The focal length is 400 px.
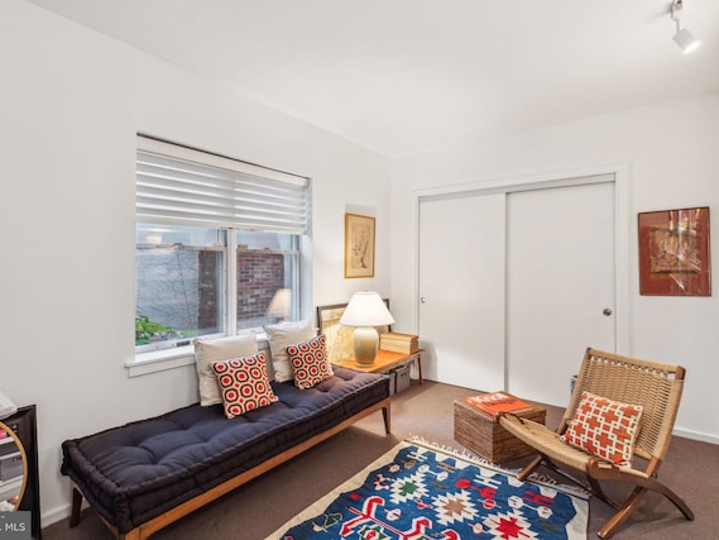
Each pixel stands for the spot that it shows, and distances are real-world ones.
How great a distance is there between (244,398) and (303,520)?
75cm

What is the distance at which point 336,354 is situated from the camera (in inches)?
148

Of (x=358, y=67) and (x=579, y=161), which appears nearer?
(x=358, y=67)

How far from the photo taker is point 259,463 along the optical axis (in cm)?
206

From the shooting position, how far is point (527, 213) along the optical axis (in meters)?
3.87

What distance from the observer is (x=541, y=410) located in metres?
2.72

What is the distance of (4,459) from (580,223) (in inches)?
163

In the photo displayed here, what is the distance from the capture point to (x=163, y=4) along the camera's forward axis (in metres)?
1.93

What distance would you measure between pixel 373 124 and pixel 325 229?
1035 millimetres

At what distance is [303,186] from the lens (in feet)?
11.7

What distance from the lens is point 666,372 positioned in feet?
7.23

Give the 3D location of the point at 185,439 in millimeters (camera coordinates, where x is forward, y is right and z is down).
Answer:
(2020, -894, 867)

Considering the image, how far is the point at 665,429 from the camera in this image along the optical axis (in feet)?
6.70

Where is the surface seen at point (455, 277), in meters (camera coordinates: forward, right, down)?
(4.27, 1.01, 0.08)

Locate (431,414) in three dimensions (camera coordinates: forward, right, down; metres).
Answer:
(3.46, 0.62, 1.24)

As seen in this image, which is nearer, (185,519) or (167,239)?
(185,519)

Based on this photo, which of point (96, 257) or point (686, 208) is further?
point (686, 208)

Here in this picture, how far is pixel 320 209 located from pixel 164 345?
69.5 inches

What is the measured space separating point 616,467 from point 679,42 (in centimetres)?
210

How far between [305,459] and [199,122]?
7.68 feet

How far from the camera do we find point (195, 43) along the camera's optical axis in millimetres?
2271

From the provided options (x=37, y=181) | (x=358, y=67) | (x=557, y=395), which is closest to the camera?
(x=37, y=181)

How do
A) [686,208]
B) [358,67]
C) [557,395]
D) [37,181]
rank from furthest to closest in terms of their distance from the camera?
[557,395] → [686,208] → [358,67] → [37,181]
